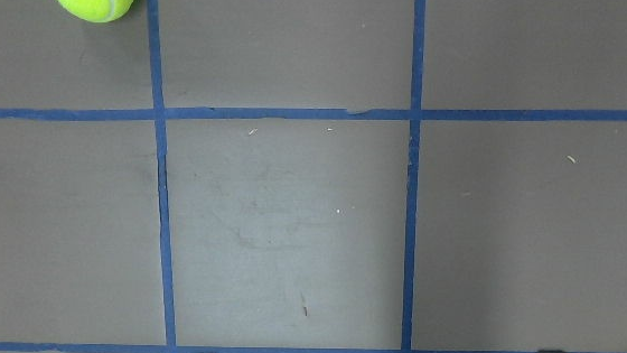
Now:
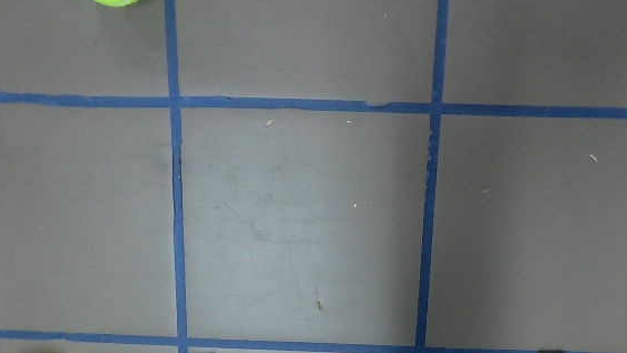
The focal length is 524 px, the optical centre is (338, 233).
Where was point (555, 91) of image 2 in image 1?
[532, 95]
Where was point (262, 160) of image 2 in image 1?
[246, 169]
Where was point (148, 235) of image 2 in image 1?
[136, 245]
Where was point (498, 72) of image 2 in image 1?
[475, 77]
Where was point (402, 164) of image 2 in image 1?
[383, 169]
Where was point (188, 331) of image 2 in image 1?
[177, 339]
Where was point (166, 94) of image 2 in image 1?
[150, 106]
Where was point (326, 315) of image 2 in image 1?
[313, 320]
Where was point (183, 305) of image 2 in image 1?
[171, 313]
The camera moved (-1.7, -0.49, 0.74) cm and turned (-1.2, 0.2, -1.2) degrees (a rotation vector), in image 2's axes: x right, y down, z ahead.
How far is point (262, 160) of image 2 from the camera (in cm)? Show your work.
In image 1: (246, 169)
Lens distortion: small
Without the rotation = (246, 169) rotated by (1.2, -0.2, 1.2) degrees = (245, 156)
Parallax in x = 245 - 262 = -17 px
Pixels from centre = 245 - 338 = -93 px
Depth = (focal length · move right - pixels from centre · move ahead) / parallax = (524 · (-1.7) - (-93) · 0.74) / (-17) = (-890.8 - (-68.82)) / (-17) = -821.98 / (-17) = 48.4 cm
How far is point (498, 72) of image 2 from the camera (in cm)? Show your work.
In image 1: (475, 77)
Lens distortion: small
Without the rotation = (475, 77) rotated by (1.2, -0.2, 1.2) degrees = (477, 68)
Parallax in x = 477 - 498 = -21 px
Pixels from centre = 477 - 338 = 139 px
Depth = (focal length · move right - pixels from centre · move ahead) / parallax = (524 · (-1.7) - 139 · 0.74) / (-21) = (-890.8 - 102.86) / (-21) = -993.66 / (-21) = 47.3 cm
